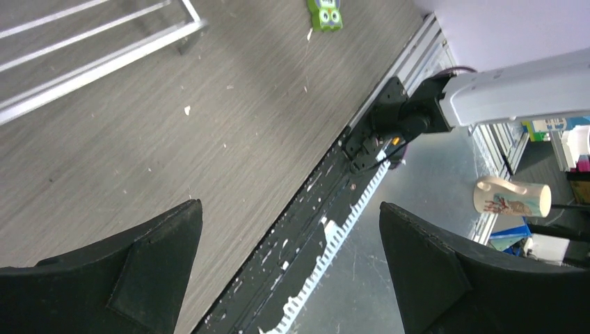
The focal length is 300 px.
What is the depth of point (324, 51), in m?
0.49
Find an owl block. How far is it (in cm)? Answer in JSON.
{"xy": [328, 24], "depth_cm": 46.5}
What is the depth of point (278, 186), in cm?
44.1
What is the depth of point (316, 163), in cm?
48.1
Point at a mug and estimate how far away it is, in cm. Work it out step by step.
Position in the image: (502, 197)
Edges: (511, 214), (513, 181)
Size in pixels = sqrt((513 - 511)^2 + (214 - 181)^2) = 33 px
Real size: about 8.1 cm
Depth = focal length * real size / size in pixels = 300 * 8.1 / 33 = 73.6 cm
